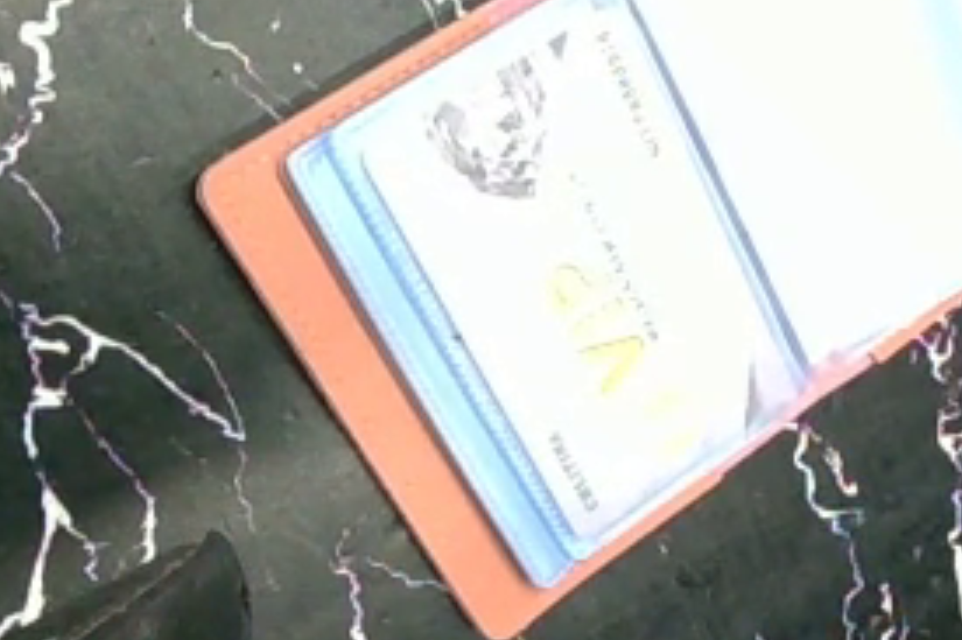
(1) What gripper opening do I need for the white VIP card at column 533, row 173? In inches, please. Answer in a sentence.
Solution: The real width of the white VIP card at column 533, row 173 is roughly 2.2 in.
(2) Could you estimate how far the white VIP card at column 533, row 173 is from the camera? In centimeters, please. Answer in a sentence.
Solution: In camera coordinates, the white VIP card at column 533, row 173 has a depth of 24.2 cm.
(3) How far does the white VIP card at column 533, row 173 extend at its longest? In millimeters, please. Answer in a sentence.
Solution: Tip to tip, the white VIP card at column 533, row 173 measures about 91 mm.
